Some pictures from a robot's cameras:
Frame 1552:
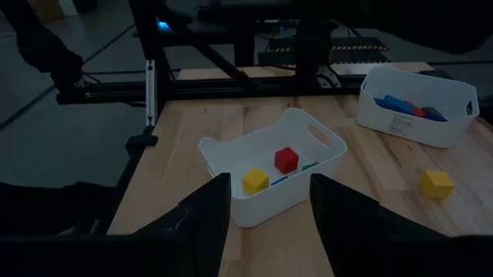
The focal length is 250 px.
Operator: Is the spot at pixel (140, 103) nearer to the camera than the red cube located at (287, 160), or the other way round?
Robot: the red cube located at (287, 160)
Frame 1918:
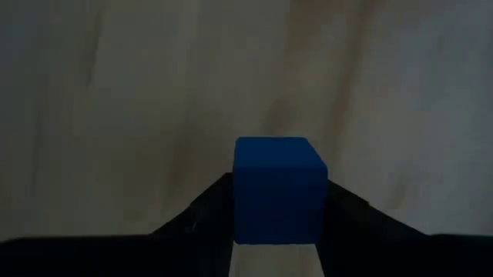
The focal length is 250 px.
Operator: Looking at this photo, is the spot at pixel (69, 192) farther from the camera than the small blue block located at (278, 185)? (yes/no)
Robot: yes
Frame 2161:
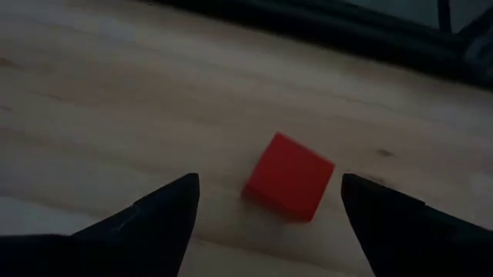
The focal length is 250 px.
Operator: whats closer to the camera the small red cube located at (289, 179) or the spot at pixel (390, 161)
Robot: the small red cube located at (289, 179)
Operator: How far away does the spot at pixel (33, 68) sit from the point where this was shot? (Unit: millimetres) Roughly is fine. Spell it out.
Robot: one hundred forty-six millimetres
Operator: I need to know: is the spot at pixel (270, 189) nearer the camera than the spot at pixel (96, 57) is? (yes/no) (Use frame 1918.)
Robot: yes
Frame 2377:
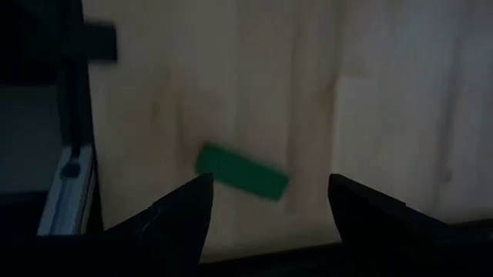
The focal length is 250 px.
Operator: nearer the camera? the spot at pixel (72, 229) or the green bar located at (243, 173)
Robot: the spot at pixel (72, 229)
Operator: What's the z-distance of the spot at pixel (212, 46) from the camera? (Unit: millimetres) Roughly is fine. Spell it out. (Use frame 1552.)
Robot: nine hundred thirty-six millimetres
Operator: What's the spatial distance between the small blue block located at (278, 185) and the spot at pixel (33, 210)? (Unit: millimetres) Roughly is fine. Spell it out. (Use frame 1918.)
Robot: one hundred twenty-six millimetres
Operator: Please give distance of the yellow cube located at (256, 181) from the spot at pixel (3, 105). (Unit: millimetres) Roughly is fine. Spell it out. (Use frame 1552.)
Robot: three thousand one millimetres
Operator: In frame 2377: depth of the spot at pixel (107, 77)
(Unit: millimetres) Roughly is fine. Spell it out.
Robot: one hundred eighty-three millimetres
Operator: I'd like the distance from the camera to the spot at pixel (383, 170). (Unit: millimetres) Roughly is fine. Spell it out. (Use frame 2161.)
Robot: one hundred forty-nine millimetres
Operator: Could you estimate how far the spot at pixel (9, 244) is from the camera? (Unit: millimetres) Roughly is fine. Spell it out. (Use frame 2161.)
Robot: thirty-five millimetres
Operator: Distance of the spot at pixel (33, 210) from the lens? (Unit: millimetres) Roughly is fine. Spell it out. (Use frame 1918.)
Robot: one hundred twenty-three millimetres
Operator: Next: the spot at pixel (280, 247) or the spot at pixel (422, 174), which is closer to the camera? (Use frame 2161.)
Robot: the spot at pixel (280, 247)
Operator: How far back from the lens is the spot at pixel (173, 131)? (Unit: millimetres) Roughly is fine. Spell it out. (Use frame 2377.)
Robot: two hundred millimetres
